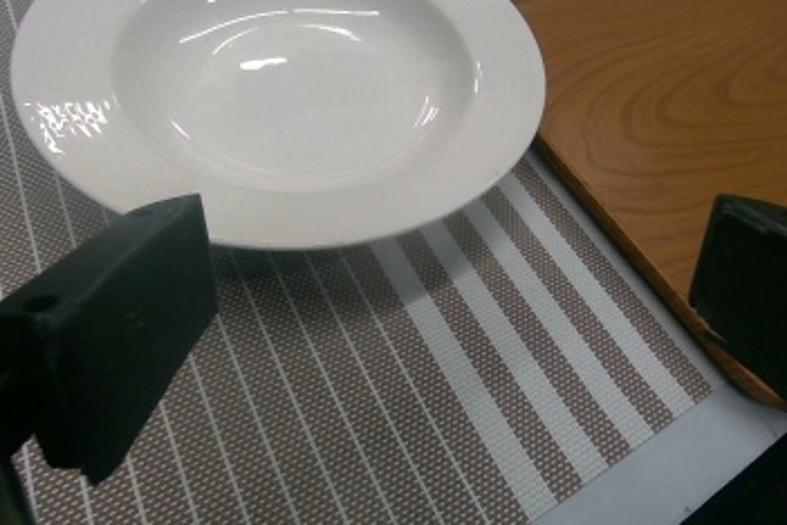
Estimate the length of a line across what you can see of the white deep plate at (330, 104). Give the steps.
Physical span ≈ 19.1 cm
Edge pixels: (21, 117), (539, 117)
Span in the image = 539 − 21 = 518 px
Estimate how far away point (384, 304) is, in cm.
18.6
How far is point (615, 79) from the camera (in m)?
0.270
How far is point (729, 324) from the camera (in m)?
0.080
